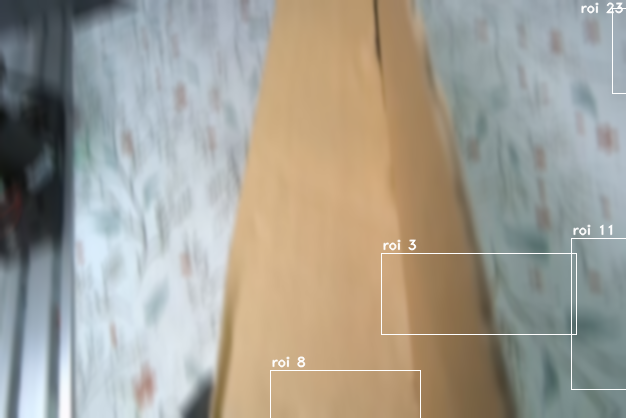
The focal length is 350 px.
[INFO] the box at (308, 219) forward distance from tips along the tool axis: 2.7 centimetres
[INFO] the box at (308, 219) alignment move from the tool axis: left: 0.0 centimetres, then up: 3.7 centimetres
